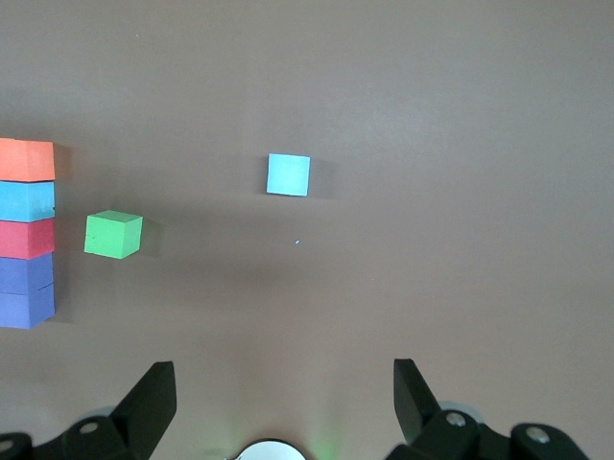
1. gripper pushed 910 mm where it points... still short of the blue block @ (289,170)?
nope
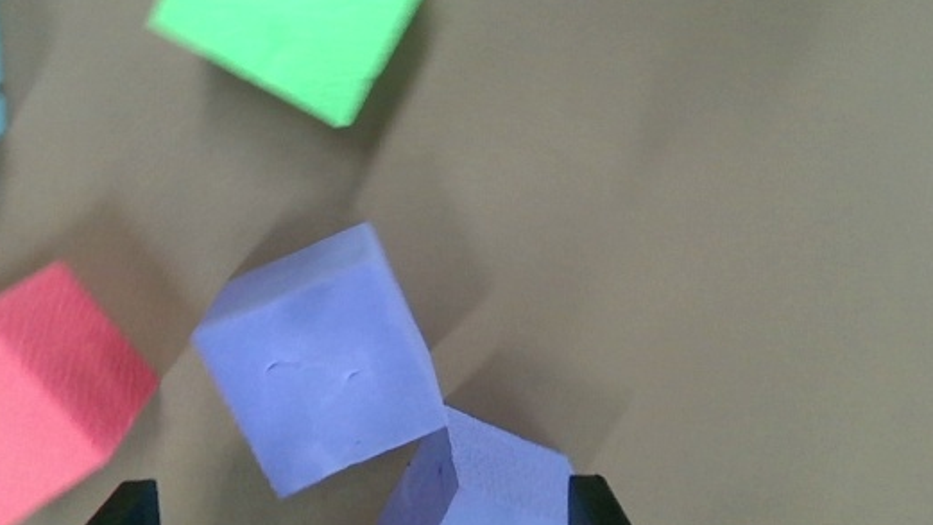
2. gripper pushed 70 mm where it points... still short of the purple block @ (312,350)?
nope
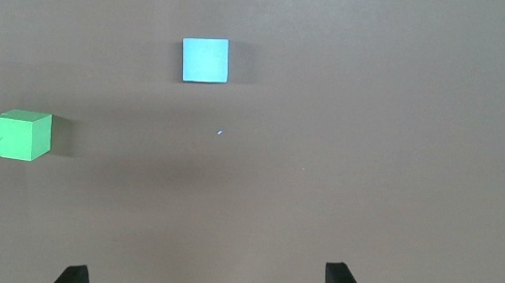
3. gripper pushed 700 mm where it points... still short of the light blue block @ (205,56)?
nope
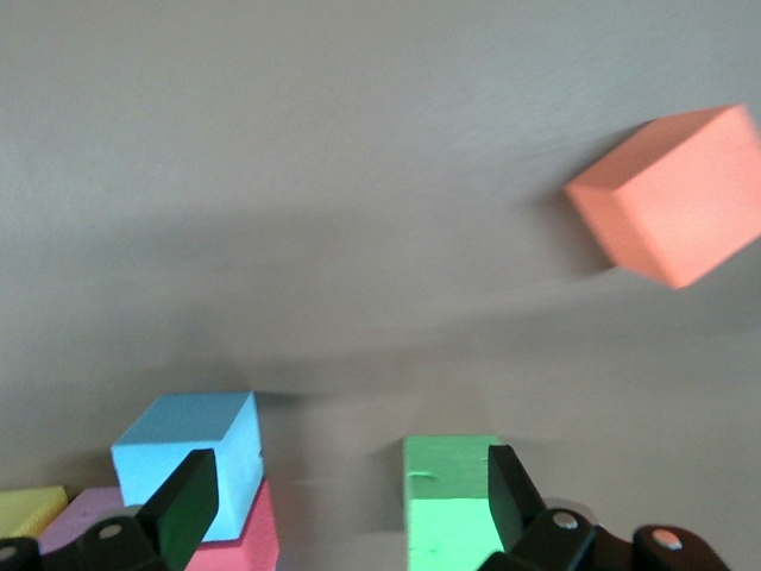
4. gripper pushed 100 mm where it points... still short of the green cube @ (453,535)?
nope
